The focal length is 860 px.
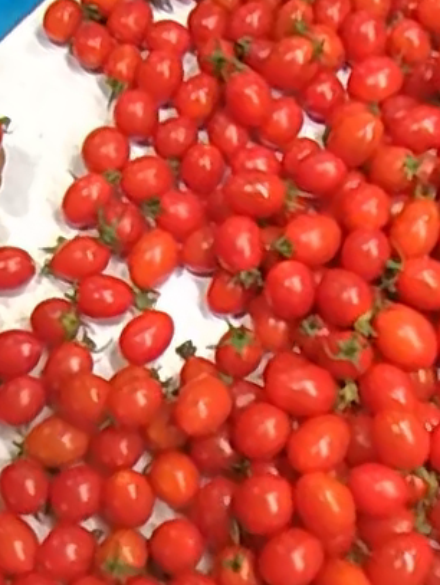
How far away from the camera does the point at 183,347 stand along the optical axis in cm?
45.7

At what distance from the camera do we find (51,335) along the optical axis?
1.464ft

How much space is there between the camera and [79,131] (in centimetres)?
50.6

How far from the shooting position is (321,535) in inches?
15.24

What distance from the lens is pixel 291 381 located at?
40.7cm

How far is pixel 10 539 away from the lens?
15.97 inches

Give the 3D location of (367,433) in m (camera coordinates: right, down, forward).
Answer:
(0.070, 0.067, 0.414)

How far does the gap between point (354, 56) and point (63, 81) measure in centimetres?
17.5

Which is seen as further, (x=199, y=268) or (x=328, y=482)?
(x=199, y=268)

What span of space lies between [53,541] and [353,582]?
139 mm

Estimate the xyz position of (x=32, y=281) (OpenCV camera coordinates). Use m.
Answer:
(-0.103, -0.006, 0.469)

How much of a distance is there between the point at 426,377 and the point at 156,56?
0.778ft

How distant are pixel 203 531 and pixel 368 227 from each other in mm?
171

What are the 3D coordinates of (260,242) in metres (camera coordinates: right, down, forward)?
(0.021, -0.026, 0.442)

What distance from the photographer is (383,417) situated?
0.398 meters

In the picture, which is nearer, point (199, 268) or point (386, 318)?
point (386, 318)

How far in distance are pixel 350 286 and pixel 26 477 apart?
0.183 meters

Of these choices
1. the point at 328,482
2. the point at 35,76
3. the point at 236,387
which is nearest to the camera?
the point at 328,482

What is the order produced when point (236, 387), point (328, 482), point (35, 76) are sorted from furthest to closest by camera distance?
point (35, 76)
point (236, 387)
point (328, 482)

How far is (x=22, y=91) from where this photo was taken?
0.521m

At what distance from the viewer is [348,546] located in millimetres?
400

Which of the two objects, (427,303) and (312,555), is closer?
(312,555)

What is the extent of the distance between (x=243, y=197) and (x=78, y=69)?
0.152 meters
